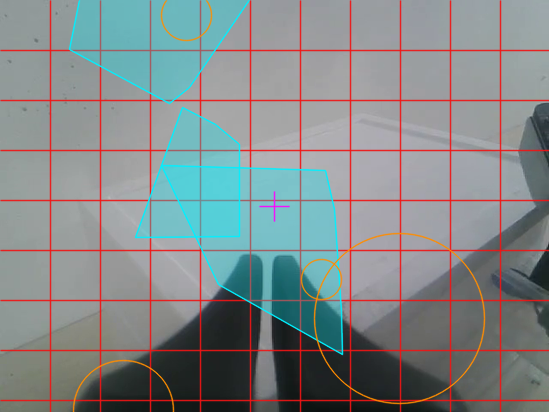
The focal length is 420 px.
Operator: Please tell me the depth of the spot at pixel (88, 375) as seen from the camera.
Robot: around 415mm
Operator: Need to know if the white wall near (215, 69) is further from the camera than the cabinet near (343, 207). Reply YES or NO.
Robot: YES
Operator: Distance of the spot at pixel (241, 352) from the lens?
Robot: around 69mm
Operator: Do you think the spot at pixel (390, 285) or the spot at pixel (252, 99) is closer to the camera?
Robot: the spot at pixel (390, 285)
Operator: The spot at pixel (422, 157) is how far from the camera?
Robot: around 418mm
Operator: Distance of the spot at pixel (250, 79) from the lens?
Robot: around 484mm
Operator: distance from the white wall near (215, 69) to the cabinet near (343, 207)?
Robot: around 218mm
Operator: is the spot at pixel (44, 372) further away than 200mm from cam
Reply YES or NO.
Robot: YES
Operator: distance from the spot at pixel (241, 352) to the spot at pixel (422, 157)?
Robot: around 385mm
